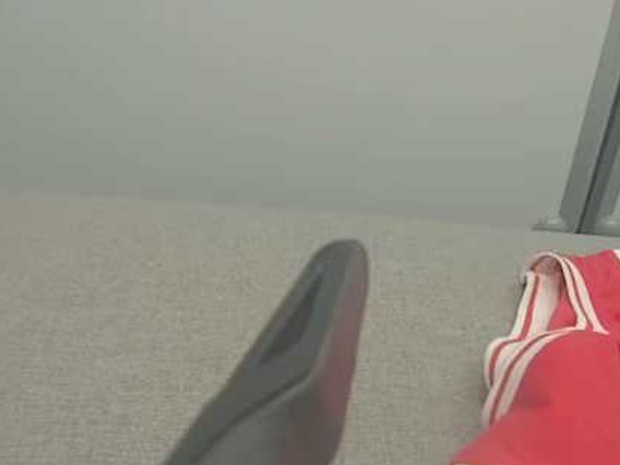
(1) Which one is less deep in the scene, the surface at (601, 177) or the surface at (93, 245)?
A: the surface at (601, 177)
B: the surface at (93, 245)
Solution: B
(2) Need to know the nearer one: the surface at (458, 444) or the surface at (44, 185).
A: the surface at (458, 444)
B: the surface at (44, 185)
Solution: A
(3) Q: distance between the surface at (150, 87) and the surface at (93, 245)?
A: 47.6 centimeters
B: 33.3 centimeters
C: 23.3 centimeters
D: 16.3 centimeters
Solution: B
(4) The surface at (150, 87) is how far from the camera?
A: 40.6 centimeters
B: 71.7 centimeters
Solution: B
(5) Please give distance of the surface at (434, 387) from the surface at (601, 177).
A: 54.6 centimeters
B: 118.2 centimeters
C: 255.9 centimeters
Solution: A
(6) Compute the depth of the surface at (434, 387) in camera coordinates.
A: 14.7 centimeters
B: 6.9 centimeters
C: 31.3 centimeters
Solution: C
